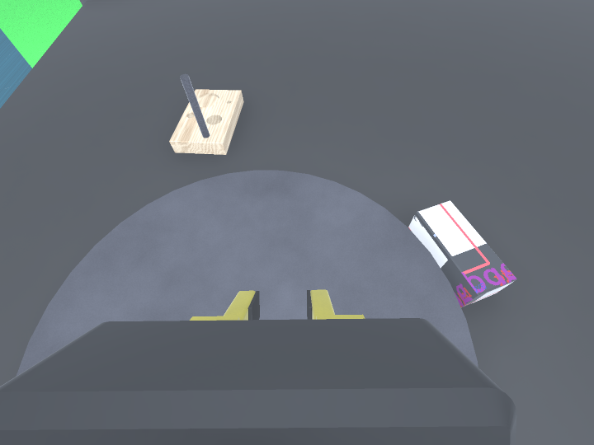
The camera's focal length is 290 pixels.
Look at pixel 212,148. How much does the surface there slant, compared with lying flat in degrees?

90 deg.

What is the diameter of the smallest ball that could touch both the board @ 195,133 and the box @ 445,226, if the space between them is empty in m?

0.186 m.

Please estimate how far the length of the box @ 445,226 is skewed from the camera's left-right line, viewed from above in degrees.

70 deg.

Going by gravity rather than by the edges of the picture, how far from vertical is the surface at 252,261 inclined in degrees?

90 deg.

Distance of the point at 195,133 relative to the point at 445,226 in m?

0.241 m.

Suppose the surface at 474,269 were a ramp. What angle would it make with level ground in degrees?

0 deg.

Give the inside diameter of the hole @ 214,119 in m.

0.016 m.

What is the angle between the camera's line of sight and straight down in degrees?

34 deg.

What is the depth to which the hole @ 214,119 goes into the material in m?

0.006 m.

